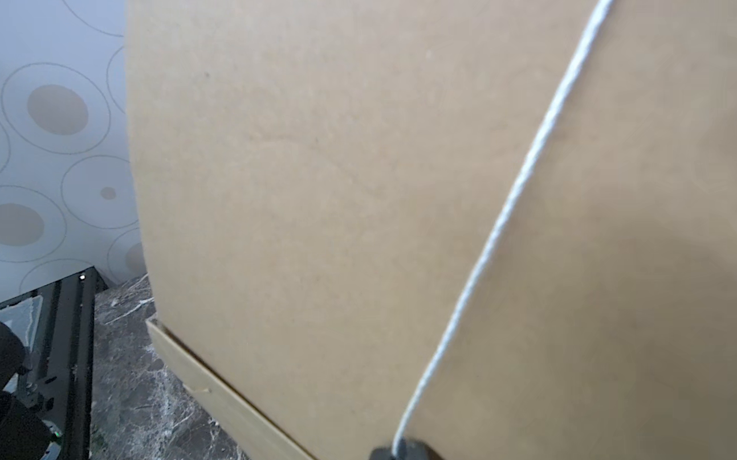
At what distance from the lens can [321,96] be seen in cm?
7.6

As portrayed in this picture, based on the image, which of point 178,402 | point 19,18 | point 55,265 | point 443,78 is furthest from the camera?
point 55,265

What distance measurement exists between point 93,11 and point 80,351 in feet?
1.250

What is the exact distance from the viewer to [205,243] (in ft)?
0.393

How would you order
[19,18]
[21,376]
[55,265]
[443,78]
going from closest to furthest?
[443,78] < [21,376] < [19,18] < [55,265]

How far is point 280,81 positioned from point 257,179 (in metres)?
0.023

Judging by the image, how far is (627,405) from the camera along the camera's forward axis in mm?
59

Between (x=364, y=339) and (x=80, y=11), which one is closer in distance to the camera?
(x=364, y=339)

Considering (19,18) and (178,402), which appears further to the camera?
(19,18)

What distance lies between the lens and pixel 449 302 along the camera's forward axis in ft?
0.241

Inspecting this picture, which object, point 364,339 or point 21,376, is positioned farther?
point 21,376

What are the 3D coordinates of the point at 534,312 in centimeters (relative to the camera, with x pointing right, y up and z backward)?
(2.9, -1.3, -6.4)

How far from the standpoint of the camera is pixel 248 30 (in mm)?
81

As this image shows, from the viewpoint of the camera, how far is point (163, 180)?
118mm

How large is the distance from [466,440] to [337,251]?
47 millimetres

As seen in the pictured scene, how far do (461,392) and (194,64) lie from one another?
0.091m

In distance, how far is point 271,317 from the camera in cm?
11.2

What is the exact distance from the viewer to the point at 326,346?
0.099 metres

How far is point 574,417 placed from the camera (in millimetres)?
64

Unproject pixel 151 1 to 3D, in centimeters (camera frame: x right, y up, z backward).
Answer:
(-5.1, 5.0, -9.7)

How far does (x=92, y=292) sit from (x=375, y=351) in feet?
2.021

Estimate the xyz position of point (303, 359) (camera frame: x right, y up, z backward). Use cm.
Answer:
(-1.8, -3.4, -10.7)

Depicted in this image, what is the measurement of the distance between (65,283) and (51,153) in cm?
17.4
